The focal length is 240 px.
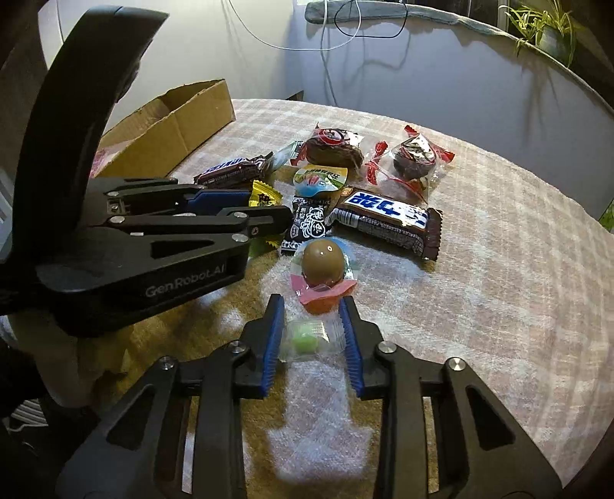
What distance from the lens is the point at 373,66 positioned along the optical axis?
516 millimetres

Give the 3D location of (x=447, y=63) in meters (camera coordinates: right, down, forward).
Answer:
(0.354, -0.457, 0.391)

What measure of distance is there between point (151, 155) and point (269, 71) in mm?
523

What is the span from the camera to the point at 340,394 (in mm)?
100

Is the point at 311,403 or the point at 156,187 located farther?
the point at 156,187

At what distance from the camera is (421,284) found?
0.132 m

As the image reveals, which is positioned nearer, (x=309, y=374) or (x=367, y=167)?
(x=309, y=374)

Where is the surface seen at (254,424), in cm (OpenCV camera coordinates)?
(-2.7, 9.2, 9.2)

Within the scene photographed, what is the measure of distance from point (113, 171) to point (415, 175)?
26.7 cm

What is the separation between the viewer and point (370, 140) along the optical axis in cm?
22.7

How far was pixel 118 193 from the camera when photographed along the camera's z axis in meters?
0.098

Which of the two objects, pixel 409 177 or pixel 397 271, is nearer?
pixel 397 271

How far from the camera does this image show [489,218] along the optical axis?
0.509 feet

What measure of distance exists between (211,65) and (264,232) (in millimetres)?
501

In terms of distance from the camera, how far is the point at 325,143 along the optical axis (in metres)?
0.175

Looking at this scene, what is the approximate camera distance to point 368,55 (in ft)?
1.617

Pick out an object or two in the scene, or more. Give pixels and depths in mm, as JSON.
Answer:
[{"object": "small green candy", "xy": [305, 340], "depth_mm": 107}, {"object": "brown egg candy", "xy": [321, 261], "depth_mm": 134}]

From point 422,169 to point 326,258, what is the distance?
0.353 feet
